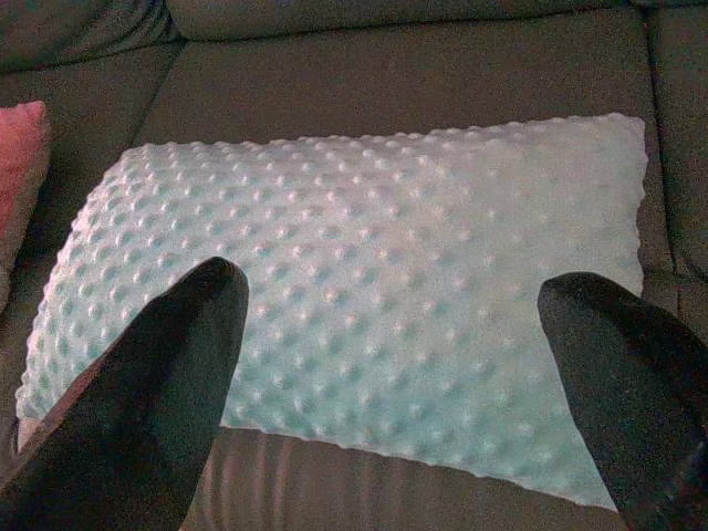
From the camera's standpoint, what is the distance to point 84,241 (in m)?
0.313

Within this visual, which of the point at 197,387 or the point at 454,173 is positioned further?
the point at 454,173

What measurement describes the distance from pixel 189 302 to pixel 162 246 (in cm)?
24.1

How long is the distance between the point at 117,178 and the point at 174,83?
255 mm

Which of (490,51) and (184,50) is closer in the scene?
(490,51)

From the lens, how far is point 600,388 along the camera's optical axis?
0.261 ft

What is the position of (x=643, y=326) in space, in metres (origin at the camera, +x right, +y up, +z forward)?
(0.047, -0.011, 0.072)

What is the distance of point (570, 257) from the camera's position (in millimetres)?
226

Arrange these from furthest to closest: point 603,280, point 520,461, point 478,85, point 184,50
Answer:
point 184,50 > point 478,85 > point 520,461 > point 603,280

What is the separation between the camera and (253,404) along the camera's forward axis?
26.1 cm

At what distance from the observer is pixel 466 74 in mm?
429

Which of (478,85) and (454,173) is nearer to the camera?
(454,173)

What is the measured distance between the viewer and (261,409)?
261 millimetres

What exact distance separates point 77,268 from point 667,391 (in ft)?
1.100

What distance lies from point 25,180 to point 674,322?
54.3cm

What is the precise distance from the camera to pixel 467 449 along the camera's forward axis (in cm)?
22.5

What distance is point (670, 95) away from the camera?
37.8cm

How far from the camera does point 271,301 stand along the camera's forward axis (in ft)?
0.848

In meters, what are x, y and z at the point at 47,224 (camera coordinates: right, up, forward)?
(-0.341, 0.040, 0.489)

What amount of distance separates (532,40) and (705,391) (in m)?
0.457

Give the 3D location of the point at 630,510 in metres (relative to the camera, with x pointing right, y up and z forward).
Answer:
(0.045, -0.041, 0.072)

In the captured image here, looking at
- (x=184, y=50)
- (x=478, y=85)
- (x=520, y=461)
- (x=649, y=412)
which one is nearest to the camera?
(x=649, y=412)

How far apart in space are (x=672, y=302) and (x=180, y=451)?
0.340m
